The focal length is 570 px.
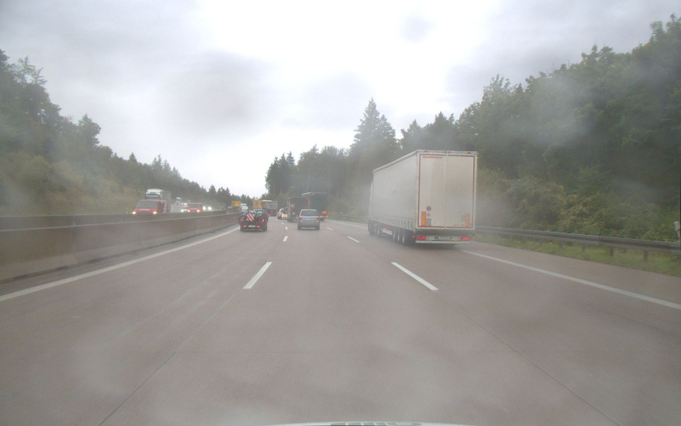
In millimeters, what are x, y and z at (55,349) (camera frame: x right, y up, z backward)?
(-3215, -1472, -6347)

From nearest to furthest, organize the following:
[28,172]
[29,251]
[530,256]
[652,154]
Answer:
[29,251], [530,256], [652,154], [28,172]

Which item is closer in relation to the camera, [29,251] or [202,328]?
[202,328]

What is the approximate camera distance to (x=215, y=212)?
125 ft

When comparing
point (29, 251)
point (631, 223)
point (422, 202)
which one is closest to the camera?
point (29, 251)

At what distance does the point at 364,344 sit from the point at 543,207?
107 feet

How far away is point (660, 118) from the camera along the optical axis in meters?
35.8

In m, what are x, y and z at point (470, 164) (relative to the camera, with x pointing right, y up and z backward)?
(5.00, 1.73, -22.98)

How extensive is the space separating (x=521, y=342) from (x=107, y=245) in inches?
580

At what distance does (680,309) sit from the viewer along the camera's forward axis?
9.28 metres

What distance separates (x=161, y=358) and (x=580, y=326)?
5435 mm

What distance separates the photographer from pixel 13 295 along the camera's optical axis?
34.2 feet

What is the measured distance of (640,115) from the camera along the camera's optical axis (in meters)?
37.8

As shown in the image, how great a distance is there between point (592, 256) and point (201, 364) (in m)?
16.9

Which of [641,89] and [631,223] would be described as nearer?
[631,223]

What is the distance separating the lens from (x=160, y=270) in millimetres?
14810

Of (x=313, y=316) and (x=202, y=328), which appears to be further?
(x=313, y=316)

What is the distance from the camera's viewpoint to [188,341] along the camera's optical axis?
269 inches

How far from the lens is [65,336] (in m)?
7.04

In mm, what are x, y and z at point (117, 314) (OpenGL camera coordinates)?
(-3409, -1494, -8562)

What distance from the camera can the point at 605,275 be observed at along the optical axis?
47.4 ft

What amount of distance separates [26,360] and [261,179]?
33086 millimetres

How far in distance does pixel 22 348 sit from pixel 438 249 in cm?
1814
